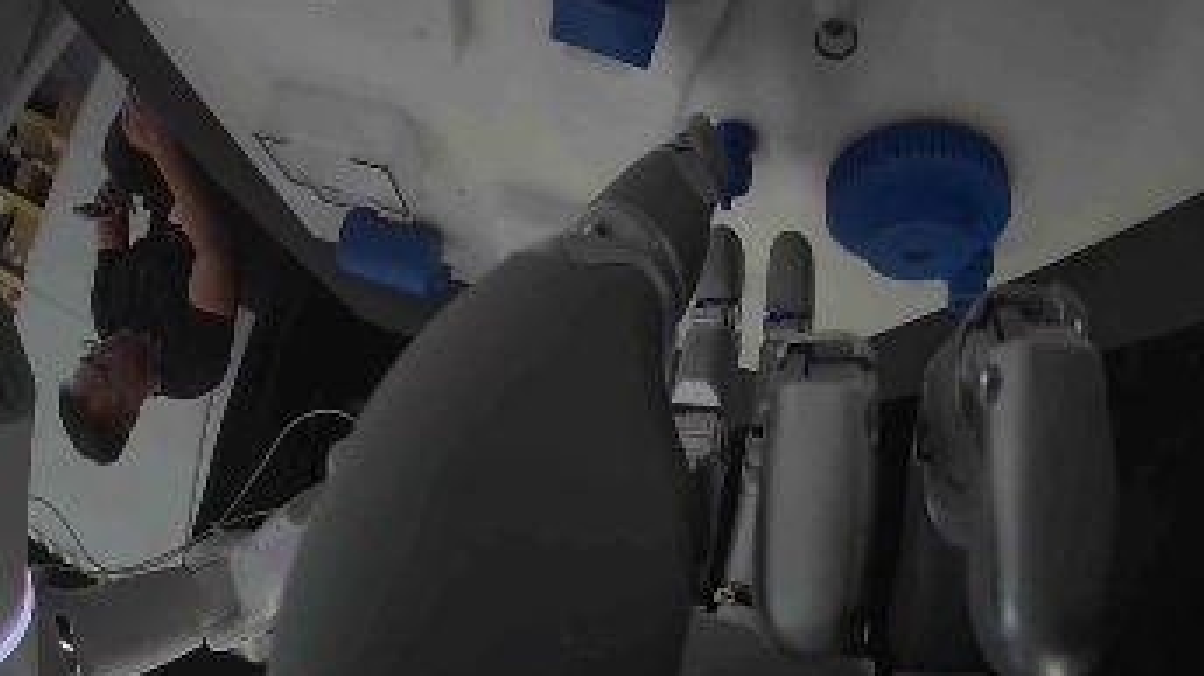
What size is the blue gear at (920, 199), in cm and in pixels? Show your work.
Real span ≈ 4.5 cm
Edges: (886, 274), (956, 125)
Apparent span = √((956 - 886)² + (274 - 125)²) = 165 px
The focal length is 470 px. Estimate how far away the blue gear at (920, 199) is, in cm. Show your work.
Depth = focal length · real span / apparent span = 470 · 4.5 / 165 = 12.8 cm
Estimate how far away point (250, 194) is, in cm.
30.3
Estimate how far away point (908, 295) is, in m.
0.19
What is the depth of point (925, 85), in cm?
10.2
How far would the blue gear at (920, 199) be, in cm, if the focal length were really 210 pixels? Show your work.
Depth = focal length · real span / apparent span = 210 · 4.5 / 165 = 5.7 cm
